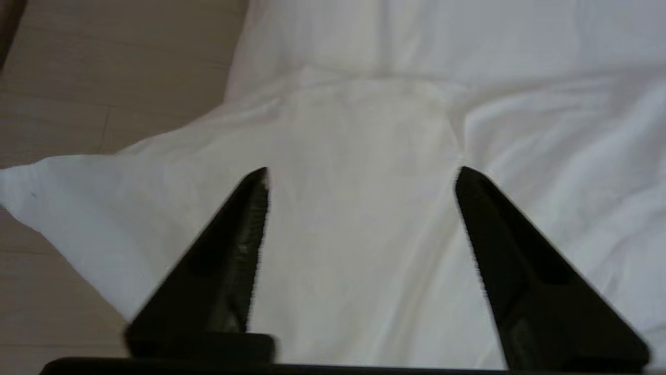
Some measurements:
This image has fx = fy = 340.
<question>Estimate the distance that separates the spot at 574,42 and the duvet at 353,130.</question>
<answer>12.6 inches</answer>
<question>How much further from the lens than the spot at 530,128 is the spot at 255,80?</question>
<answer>2.4 inches</answer>
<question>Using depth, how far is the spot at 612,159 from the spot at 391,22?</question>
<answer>11.1 inches</answer>
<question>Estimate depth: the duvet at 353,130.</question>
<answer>10.8 inches</answer>
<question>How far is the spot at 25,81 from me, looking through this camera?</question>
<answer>33.9 inches</answer>
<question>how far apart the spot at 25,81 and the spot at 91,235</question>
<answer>35.1 inches</answer>
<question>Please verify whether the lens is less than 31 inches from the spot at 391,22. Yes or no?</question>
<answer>yes</answer>
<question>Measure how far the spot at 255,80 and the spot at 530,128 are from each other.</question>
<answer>11.5 inches</answer>
